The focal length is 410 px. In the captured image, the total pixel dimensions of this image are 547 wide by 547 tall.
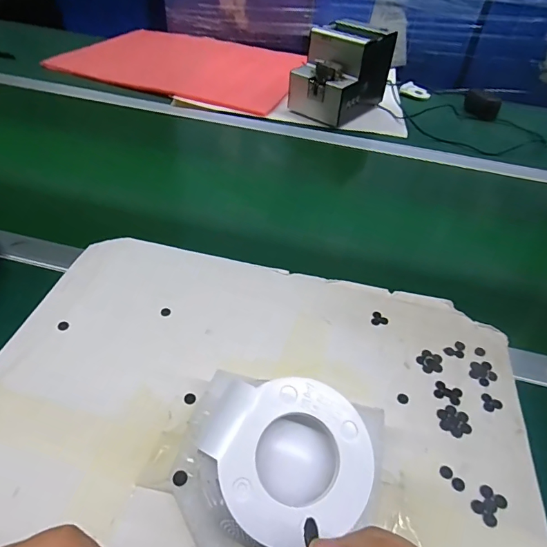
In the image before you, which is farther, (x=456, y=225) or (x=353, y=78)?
(x=456, y=225)

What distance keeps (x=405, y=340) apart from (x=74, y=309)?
0.355 metres

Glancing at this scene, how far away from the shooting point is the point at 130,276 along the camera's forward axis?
468mm

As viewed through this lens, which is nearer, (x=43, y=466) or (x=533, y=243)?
(x=43, y=466)

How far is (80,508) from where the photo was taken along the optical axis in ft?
0.985

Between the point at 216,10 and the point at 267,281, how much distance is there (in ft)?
3.181

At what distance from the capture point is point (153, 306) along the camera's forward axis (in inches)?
17.56

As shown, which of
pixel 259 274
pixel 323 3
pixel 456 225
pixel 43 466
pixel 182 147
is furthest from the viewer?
pixel 456 225

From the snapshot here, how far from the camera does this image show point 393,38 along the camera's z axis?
2.639ft

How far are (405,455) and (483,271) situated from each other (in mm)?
1326

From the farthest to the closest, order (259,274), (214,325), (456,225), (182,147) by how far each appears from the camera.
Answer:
(456,225) → (182,147) → (259,274) → (214,325)

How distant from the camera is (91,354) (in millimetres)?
399

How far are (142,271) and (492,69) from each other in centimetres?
108.4

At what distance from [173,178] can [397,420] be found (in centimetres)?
115.3

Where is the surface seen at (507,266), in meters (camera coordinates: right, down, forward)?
(0.825, -0.026, 1.442)

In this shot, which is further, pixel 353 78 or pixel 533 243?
pixel 533 243

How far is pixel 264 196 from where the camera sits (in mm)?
1374

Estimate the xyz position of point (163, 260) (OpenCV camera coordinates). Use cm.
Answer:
(-13.1, -1.6, 48.6)

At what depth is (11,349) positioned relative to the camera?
1.304ft

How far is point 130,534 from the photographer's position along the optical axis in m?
0.293

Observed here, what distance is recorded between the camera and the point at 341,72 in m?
0.776

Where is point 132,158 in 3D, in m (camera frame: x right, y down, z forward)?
(-0.448, -0.367, 1.302)

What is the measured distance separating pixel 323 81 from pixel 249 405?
70.4 cm
